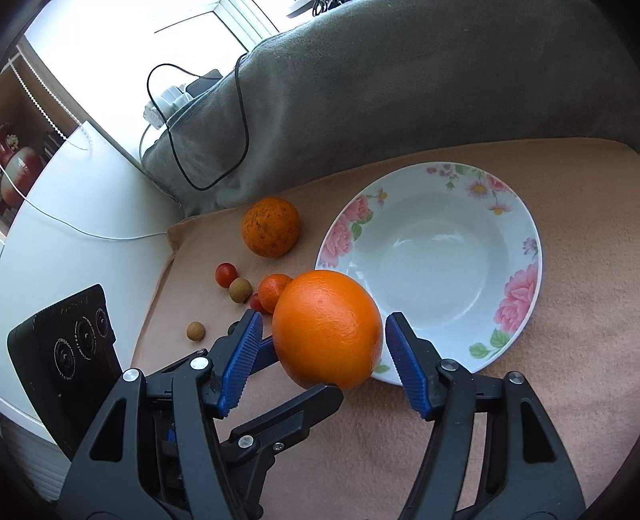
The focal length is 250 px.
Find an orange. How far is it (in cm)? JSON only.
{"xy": [272, 223], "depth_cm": 26.0}
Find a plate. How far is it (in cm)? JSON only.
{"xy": [441, 243], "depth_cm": 18.7}
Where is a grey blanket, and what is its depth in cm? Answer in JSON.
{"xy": [374, 80], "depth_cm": 17.6}
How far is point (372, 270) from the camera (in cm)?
20.9
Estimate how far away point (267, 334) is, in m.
0.239
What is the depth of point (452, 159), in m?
0.217
